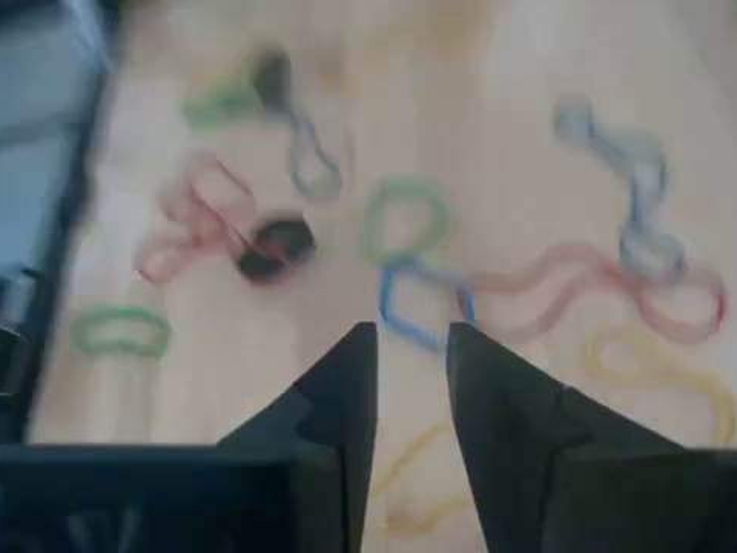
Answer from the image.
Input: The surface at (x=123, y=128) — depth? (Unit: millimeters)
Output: 443 millimeters
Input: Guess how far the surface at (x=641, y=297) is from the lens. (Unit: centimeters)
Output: 27.0 centimeters
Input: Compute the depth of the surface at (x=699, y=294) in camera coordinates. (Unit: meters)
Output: 0.264 meters
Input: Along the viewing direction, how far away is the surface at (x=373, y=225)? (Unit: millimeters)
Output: 331 millimeters
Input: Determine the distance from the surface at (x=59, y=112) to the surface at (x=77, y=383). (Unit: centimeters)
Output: 29.0 centimeters
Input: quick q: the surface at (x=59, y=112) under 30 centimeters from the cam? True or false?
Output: false
